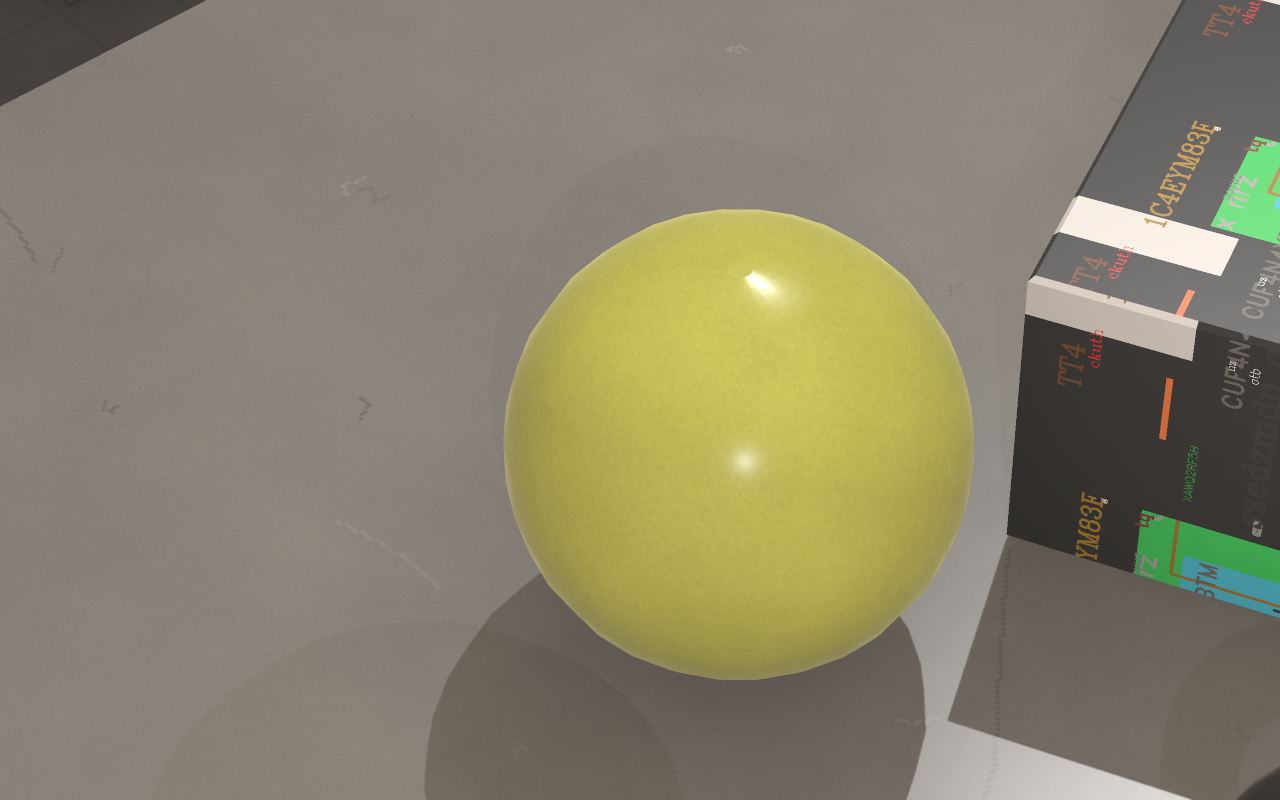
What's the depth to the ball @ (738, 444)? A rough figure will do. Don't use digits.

forty-seven centimetres

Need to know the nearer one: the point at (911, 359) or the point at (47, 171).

the point at (911, 359)

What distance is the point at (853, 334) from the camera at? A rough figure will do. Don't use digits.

forty-eight centimetres

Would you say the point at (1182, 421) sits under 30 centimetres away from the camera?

no

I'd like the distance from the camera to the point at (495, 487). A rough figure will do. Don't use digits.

fifty-five centimetres

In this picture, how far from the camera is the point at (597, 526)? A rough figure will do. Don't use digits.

forty-eight centimetres

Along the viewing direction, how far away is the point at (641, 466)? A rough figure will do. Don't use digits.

forty-seven centimetres

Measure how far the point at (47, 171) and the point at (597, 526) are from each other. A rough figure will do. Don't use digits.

sixteen centimetres

